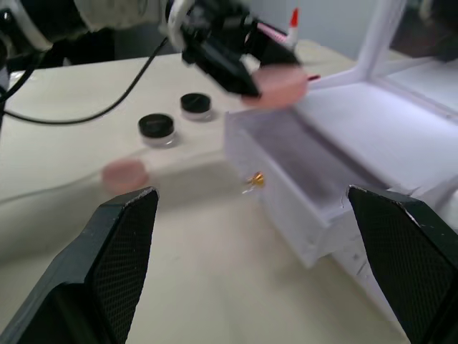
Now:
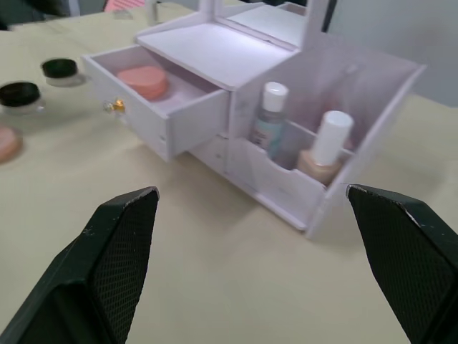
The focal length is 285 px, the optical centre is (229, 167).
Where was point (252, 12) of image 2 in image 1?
[418, 70]
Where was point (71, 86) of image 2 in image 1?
[200, 121]
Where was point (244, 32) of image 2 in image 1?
[411, 100]
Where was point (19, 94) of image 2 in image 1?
[157, 127]
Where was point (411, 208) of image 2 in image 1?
on the gripper
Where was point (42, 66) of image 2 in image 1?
[181, 98]
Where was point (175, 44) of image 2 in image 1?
[329, 111]
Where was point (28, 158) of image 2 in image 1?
hidden
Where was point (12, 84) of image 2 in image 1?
[152, 117]
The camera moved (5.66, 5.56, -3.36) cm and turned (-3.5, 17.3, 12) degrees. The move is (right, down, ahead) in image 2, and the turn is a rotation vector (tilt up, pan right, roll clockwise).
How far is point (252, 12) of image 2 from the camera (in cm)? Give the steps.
Match in image 1: (418, 70)
Lens distortion: small
Corrected for the turn = (418, 70) rotated by (3.5, -17.3, -12) degrees = (293, 38)
Parallax in x = 293 - 252 = 41 px
Pixels from centre = 293 - 229 = 64 px
Depth = (focal length · move right - pixels from centre · move ahead) / parallax = (285 · 5.66 - 64 · (-3.36)) / 41 = (1613.1 - (-215.04)) / 41 = 1828.14 / 41 = 44.6 cm
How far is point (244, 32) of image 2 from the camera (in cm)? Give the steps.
Match in image 1: (411, 100)
Lens distortion: small
Corrected for the turn = (411, 100) rotated by (3.5, -17.3, -12) degrees = (293, 66)
Parallax in x = 293 - 244 = 49 px
Pixels from centre = 293 - 229 = 64 px
Depth = (focal length · move right - pixels from centre · move ahead) / parallax = (285 · 5.66 - 64 · (-3.36)) / 49 = (1613.1 - (-215.04)) / 49 = 1828.14 / 49 = 37.3 cm
